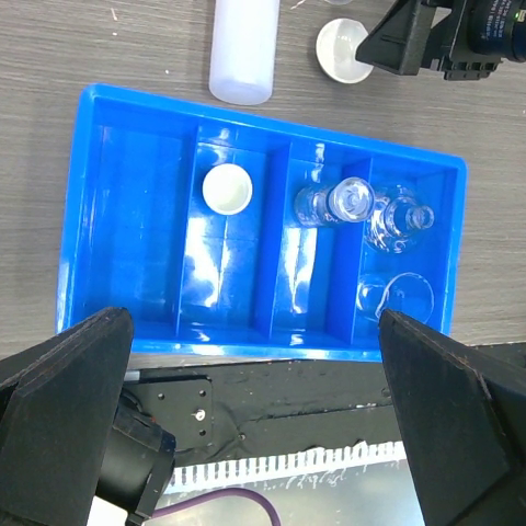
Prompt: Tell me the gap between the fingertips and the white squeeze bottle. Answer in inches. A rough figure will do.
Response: Roughly 12 inches

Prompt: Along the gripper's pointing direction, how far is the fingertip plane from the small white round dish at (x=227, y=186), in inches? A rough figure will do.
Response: Roughly 9 inches

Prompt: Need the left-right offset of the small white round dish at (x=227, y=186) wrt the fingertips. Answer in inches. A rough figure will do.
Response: Left 1 inch

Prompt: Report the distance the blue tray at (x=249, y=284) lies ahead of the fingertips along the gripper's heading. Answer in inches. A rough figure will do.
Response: Roughly 7 inches

